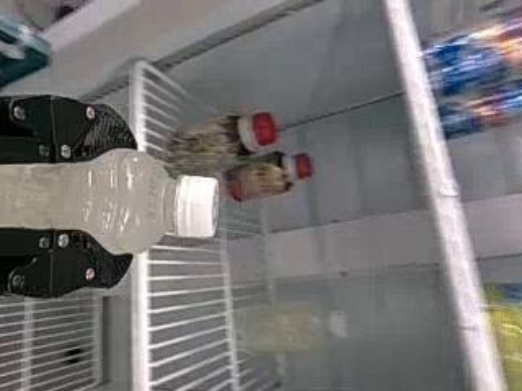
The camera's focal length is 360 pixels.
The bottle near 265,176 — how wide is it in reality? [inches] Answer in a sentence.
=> The real-world width of the bottle near 265,176 is close to 2.1 inches.
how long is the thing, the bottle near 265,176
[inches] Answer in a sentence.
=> Lengthwise, the bottle near 265,176 comes in at around 5.2 inches.
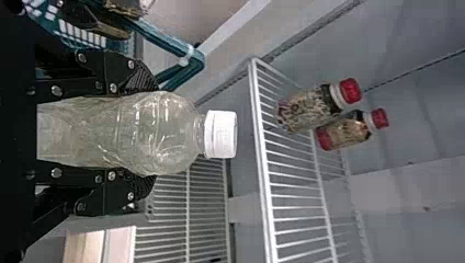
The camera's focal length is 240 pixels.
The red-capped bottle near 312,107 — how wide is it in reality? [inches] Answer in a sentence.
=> The real-world width of the red-capped bottle near 312,107 is close to 2.2 inches.
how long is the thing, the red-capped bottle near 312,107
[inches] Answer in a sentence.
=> Lengthwise, the red-capped bottle near 312,107 comes in at around 5.1 inches.
